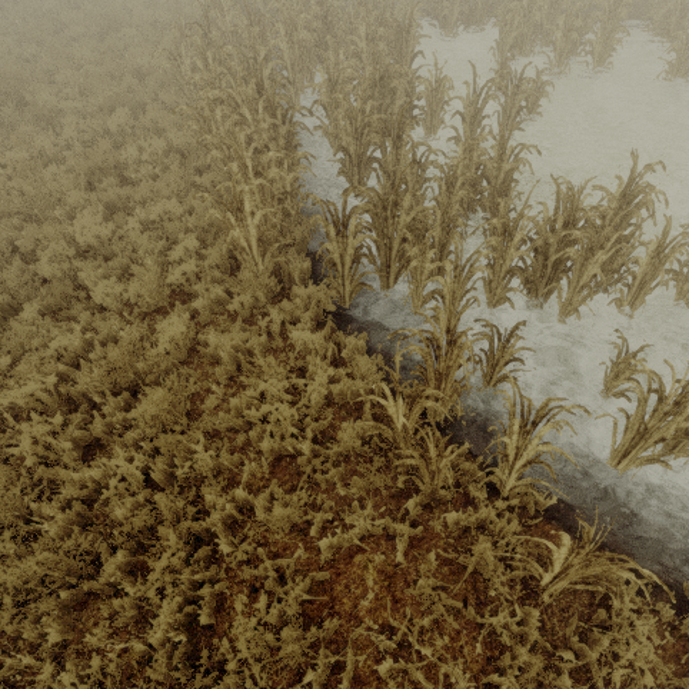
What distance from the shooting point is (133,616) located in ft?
14.8

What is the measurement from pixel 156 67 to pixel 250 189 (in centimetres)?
741

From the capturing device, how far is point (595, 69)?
10550 millimetres

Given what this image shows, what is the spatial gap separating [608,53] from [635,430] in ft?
35.8

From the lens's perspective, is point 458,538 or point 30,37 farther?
point 30,37

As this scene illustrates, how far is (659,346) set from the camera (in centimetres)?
601

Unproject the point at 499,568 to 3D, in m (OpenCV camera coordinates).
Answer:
(1.36, 1.95, 3.81)

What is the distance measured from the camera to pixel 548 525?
450cm

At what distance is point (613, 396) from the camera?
529 cm

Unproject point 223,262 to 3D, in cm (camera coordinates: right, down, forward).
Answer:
(-185, -127, 741)

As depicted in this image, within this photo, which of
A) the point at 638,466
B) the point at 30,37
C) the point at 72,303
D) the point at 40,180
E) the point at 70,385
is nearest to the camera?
the point at 638,466

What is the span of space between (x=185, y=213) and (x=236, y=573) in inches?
241

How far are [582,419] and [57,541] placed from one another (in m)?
5.76

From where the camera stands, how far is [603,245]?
588 cm

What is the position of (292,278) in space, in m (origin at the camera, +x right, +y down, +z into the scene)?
(-0.76, -0.99, 7.09)

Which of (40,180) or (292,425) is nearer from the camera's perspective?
(292,425)

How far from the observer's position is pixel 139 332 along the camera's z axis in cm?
669

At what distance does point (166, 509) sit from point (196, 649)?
1396 mm

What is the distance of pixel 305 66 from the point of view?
1050 cm

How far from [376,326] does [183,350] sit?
266 cm

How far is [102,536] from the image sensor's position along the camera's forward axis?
15.9 feet

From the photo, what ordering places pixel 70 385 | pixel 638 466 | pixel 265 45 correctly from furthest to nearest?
pixel 265 45 → pixel 70 385 → pixel 638 466

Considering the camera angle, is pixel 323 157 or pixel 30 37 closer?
pixel 323 157
